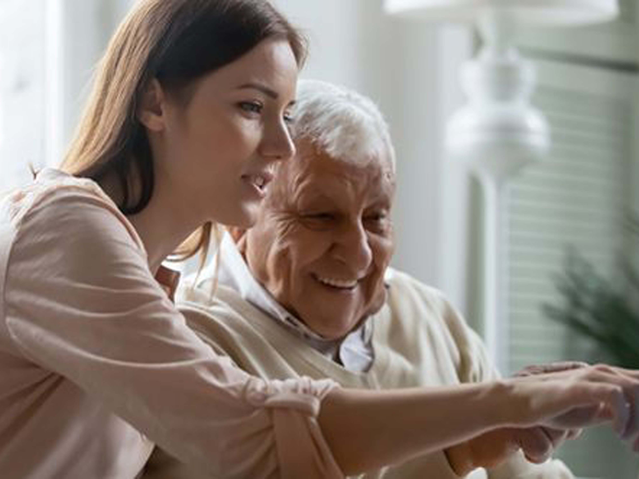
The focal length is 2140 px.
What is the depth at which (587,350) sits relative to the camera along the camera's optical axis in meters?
6.10

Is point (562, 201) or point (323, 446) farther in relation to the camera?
point (562, 201)

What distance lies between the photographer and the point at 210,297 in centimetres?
243

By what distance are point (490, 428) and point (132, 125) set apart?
48cm

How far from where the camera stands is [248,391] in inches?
70.7

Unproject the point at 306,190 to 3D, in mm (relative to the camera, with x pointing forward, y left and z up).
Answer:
(2390, 15, 55)

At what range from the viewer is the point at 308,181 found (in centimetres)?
239

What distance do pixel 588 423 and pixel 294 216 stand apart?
2.35 feet

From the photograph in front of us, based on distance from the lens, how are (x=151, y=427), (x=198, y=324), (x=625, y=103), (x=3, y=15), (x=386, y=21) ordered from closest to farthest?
(x=151, y=427) → (x=198, y=324) → (x=3, y=15) → (x=386, y=21) → (x=625, y=103)

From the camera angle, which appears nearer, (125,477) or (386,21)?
(125,477)

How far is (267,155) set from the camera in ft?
6.65

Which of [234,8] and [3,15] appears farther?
[3,15]

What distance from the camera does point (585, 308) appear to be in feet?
19.2

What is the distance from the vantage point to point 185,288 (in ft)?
8.08

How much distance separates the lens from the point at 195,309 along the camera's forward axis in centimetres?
238

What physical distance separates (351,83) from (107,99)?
10.5 ft

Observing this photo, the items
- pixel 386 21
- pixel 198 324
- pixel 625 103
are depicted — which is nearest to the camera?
pixel 198 324

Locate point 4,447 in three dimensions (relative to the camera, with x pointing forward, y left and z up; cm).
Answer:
(192, 28, -19)

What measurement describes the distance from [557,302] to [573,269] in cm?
12

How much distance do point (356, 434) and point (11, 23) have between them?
2.61 meters

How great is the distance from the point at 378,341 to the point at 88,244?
78cm

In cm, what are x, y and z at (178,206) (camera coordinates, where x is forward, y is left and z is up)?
(204, 13, 3)

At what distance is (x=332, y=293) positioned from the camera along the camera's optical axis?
7.94 ft
